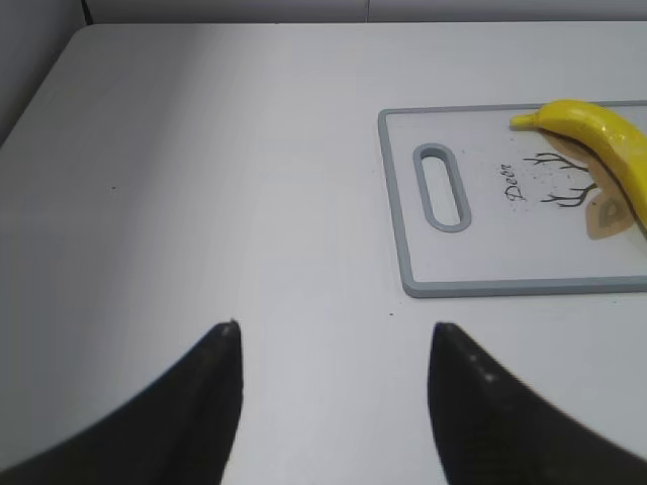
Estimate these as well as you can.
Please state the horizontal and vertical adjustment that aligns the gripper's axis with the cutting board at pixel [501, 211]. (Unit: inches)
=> 5.9 in right, 2.6 in down
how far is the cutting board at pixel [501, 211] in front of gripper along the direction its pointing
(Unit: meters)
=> Around 0.314 m
